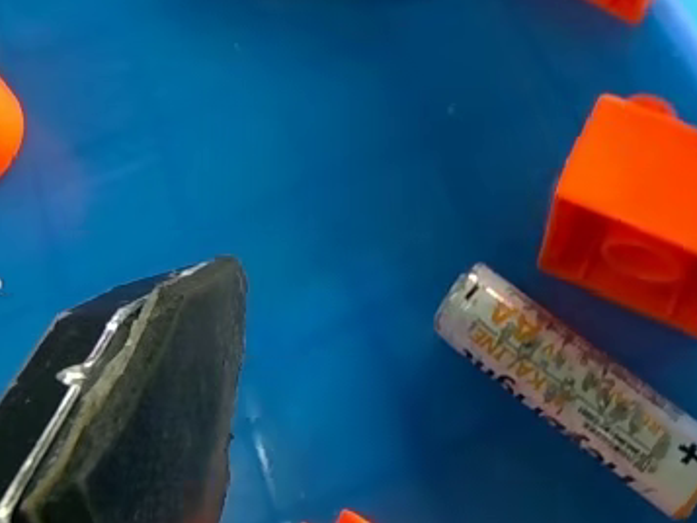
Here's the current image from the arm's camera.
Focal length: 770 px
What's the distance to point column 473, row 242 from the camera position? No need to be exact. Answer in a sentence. That's 13 cm.
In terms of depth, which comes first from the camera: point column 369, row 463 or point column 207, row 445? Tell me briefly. Point column 207, row 445, I think.
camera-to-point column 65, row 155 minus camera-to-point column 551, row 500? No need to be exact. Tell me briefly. 3 cm more distance.
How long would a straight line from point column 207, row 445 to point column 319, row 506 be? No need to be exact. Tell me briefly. Approximately 4 cm.
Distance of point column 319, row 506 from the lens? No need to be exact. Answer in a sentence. The depth is 12 cm.
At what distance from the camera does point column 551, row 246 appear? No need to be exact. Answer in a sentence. It's roughly 12 cm from the lens.
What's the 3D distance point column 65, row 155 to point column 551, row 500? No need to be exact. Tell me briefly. Roughly 11 cm in a straight line.
